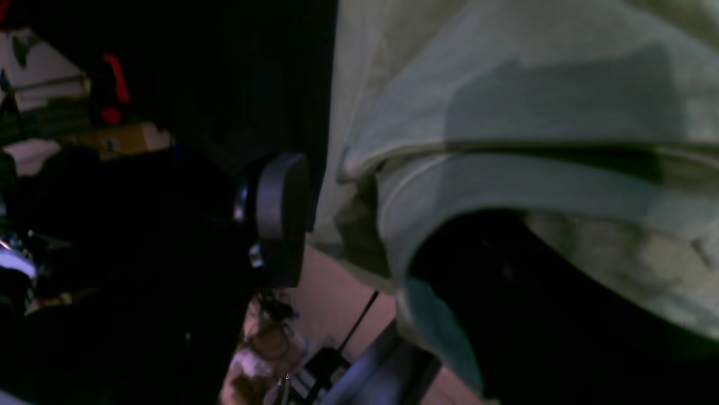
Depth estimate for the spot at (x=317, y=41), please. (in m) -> 0.178 m
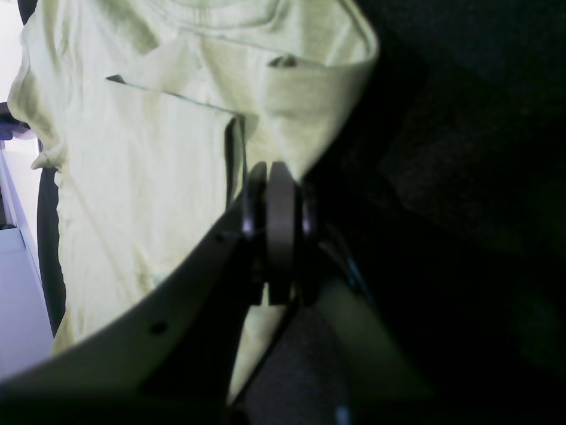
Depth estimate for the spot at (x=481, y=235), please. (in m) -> 0.081 m
